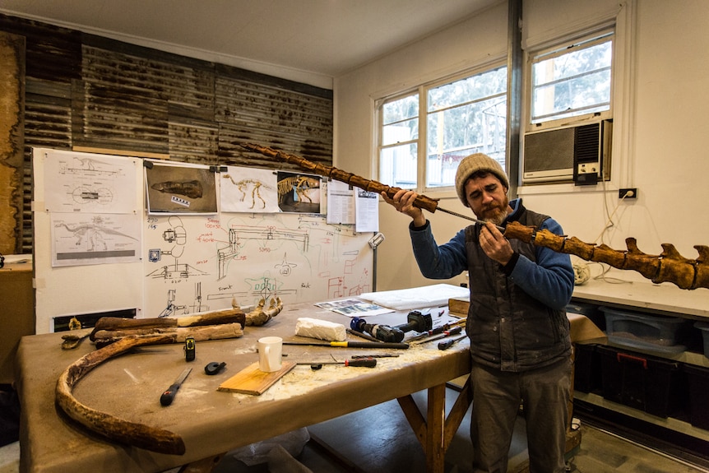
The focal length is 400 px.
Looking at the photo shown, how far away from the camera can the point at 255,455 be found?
2.00m

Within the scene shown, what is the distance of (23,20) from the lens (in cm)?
386

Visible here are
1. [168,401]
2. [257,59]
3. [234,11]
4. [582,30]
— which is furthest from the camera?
[257,59]

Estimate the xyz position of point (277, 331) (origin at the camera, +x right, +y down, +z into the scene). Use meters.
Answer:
(-0.34, 0.42, 1.76)

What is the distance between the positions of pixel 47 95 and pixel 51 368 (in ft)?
12.6

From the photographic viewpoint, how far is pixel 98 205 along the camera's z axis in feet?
9.02

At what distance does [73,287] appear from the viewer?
2.69 metres

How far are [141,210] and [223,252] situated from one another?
719mm

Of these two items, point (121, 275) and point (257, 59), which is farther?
point (257, 59)

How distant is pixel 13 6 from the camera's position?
3.73m

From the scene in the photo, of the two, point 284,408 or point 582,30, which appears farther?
point 582,30

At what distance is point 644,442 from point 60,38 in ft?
19.5

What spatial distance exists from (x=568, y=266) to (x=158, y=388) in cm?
142

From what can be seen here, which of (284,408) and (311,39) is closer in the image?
(284,408)

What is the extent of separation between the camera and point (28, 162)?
12.7 feet

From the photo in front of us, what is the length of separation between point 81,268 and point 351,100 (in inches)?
156

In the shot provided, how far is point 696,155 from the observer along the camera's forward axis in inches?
104

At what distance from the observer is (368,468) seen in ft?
6.63

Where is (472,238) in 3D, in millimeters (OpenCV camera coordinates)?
(497, 10, 1669)

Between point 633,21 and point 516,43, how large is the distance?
91cm

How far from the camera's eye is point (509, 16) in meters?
3.61

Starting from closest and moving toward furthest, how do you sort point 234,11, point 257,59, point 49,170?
point 49,170
point 234,11
point 257,59

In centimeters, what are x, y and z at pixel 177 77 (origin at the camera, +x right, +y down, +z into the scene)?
(-206, -185, 461)
